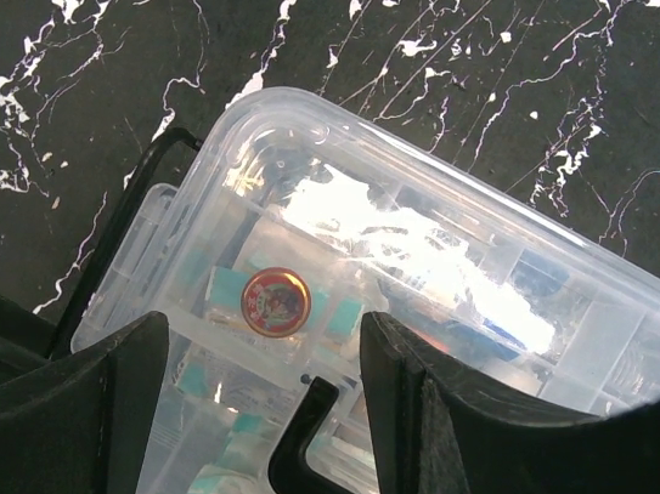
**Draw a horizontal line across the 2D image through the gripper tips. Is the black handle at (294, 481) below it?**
yep

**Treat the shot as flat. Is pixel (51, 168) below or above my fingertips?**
above

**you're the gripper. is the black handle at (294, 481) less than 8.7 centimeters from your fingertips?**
yep

